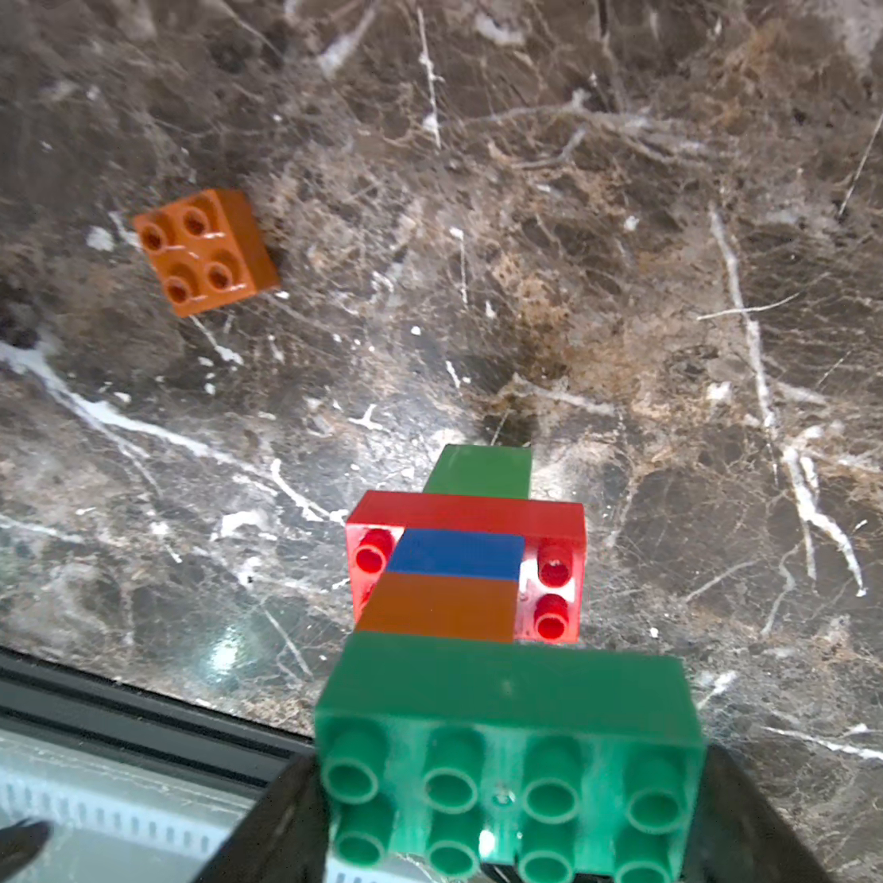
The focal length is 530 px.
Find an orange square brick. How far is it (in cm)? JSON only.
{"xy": [202, 240], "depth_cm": 17.5}
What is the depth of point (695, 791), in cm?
8.6
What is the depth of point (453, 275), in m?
0.197
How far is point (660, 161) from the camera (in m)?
0.179
